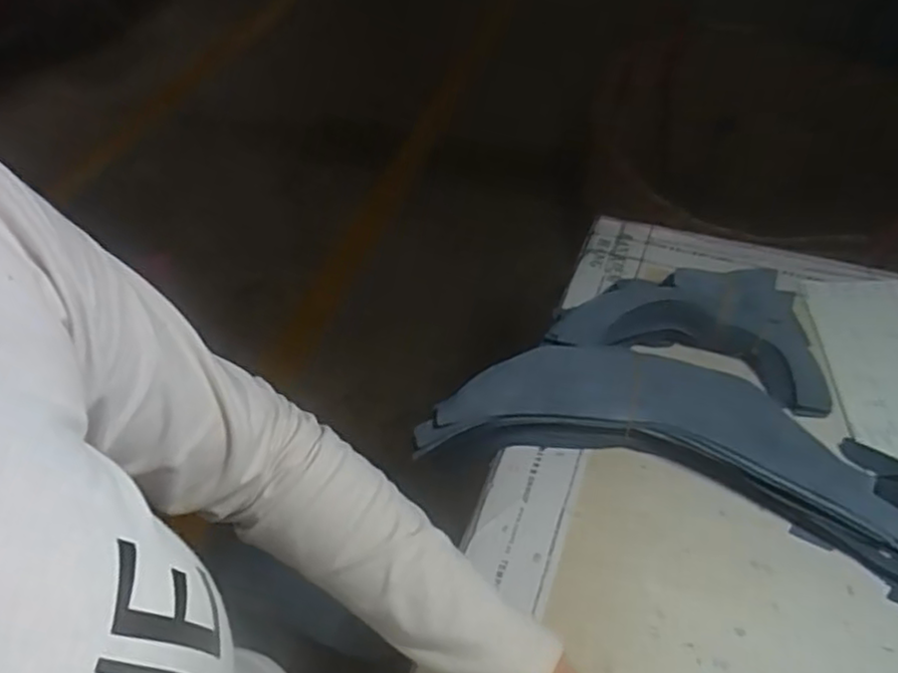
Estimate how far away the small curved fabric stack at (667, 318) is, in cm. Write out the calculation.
Edge pixels: (552, 323), (831, 406)
Actual span ≈ 25.3 cm
Span in pixels = √((831 - 552)² + (406 - 323)²) = 291 px
Focal length ≈ 680 px
Depth = focal length × actual span / span in pixels = 680 × 25.3 / 291 = 59.1 cm
